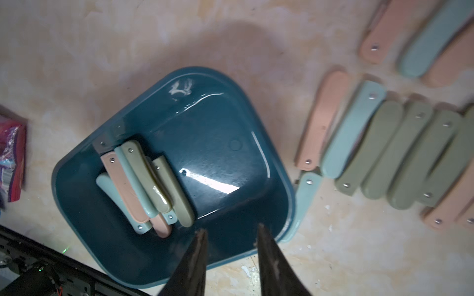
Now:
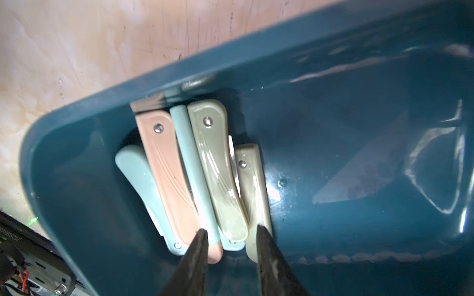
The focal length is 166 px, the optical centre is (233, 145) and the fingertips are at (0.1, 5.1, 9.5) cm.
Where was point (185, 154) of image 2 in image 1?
[125, 169]
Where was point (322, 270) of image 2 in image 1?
[226, 219]
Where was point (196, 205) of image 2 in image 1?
[138, 197]
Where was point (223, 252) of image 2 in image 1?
[169, 227]
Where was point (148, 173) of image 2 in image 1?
[112, 185]
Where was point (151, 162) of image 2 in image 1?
[112, 178]
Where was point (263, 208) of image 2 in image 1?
[176, 190]
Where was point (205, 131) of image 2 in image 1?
[130, 155]
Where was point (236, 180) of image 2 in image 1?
[157, 177]
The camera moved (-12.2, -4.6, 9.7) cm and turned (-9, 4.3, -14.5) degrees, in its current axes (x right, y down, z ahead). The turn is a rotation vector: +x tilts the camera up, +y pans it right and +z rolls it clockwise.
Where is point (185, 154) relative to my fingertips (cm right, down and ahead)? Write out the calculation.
Same point in image 1: (125, 169)
Lens distortion: small
With the camera's turn undone = (125, 169) rotated by (9, -4.3, 14.5) degrees = (107, 113)
Parallax in x = 107 - 185 = -78 px
Pixels from centre = 107 - 233 = -126 px
Depth = (focal length * move right - pixels from centre * move ahead) / parallax = (166 * (-12.2) - (-126) * 9.7) / (-78) = (-2025.2 - (-1222.2)) / (-78) = -803 / (-78) = 10.3 cm
Right of the camera = (x - centre x) * depth / focal length = (185 - 233) * 10.3 / 166 = -3.0 cm
Down from the camera = (y - centre y) * depth / focal length = (154 - 145) * 10.3 / 166 = 0.6 cm
From the fingertips = (right, down, depth) - fingertips = (-3.0, 0.6, 10.3) - (0.1, 5.1, 9.5) = (-3.1, -4.5, 0.8) cm
Is that point where the fingertips would close? no
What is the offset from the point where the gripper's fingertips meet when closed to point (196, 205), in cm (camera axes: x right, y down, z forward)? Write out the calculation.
Same point in image 1: (138, 197)
Lens distortion: small
With the camera's turn undone = (138, 197) rotated by (9, -4.3, 14.5) degrees = (116, 144)
Parallax in x = 116 - 196 = -80 px
Pixels from centre = 116 - 233 = -117 px
Depth = (focal length * move right - pixels from centre * move ahead) / parallax = (166 * (-12.2) - (-117) * 9.7) / (-80) = (-2025.2 - (-1134.9)) / (-80) = -890.3 / (-80) = 11.1 cm
Right of the camera ~ -2.5 cm
Down from the camera ~ 3.7 cm
From the fingertips = (right, down, depth) - fingertips = (-2.5, 3.7, 11.1) - (0.1, 5.1, 9.5) = (-2.6, -1.4, 1.6) cm
Is that point where the fingertips would close? no
